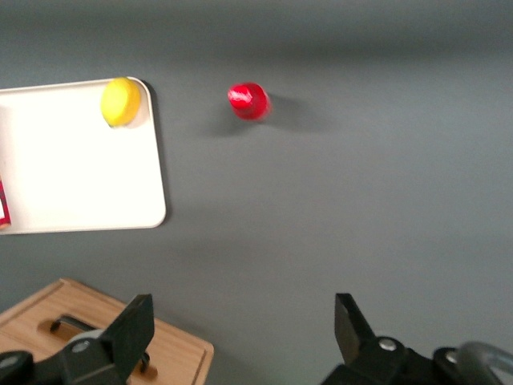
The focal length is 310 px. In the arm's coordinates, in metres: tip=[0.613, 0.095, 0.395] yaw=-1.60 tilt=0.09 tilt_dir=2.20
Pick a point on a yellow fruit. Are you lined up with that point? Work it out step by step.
Yellow fruit: pixel (122, 95)
Spot straight below the gripper: (271, 182)
Gap right in the image ≈ -0.232 m
Gap up in the image ≈ 0.147 m
Image right, in the arm's axes = (cos(yaw), sin(yaw)) = (cos(-1.60), sin(-1.60)) = (-0.029, -1.000)
Image up, in the arm's axes = (-sin(yaw), cos(yaw)) = (1.000, -0.029)
Move = gap right × image right + gap up × image up = -0.232 × (-0.029, -1.000) + 0.147 × (1.000, -0.029) = (0.154, 0.228) m
Goal = tip + move = (0.613, 0.095) + (0.154, 0.228) = (0.767, 0.323) m
Distance to move = √(0.154² + 0.228²) = 0.275 m
Lined up (within 0.02 m)? 0.275 ≥ 0.02, so no
